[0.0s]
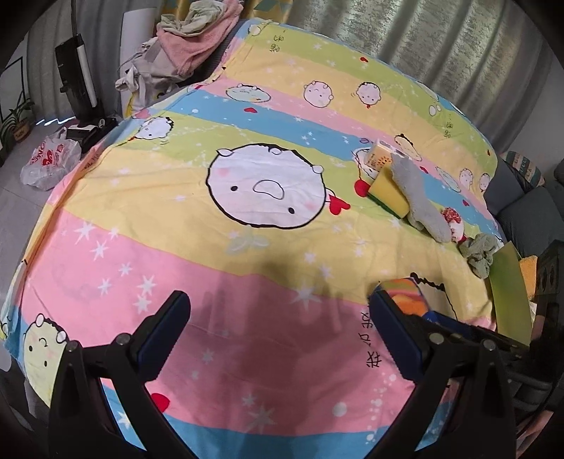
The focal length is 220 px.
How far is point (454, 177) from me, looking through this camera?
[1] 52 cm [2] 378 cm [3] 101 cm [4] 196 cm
1
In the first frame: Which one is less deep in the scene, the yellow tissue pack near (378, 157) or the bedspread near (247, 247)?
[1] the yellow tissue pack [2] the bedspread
2
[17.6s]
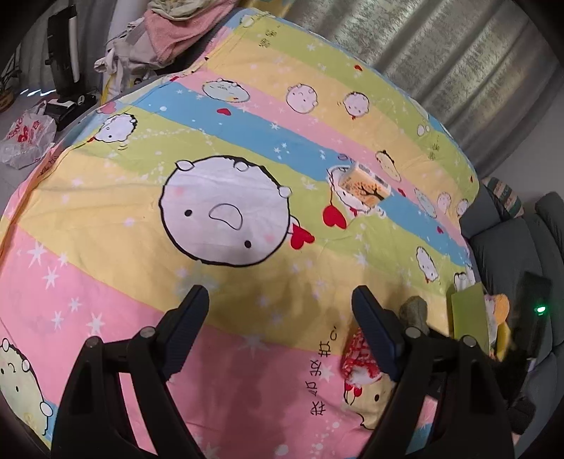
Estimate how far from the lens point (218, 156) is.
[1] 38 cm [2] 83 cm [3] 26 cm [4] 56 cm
3
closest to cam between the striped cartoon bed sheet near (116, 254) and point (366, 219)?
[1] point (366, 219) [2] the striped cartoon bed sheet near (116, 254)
2
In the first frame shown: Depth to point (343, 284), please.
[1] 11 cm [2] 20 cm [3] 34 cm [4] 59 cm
2
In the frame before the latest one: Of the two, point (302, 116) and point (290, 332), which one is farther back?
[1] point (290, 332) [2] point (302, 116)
2
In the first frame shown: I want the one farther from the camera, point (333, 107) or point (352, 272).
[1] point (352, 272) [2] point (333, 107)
2
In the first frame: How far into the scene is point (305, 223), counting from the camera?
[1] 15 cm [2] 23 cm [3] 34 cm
2
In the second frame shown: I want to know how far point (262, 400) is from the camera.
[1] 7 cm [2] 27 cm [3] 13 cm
3
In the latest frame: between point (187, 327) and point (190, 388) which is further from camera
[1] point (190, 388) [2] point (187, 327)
1
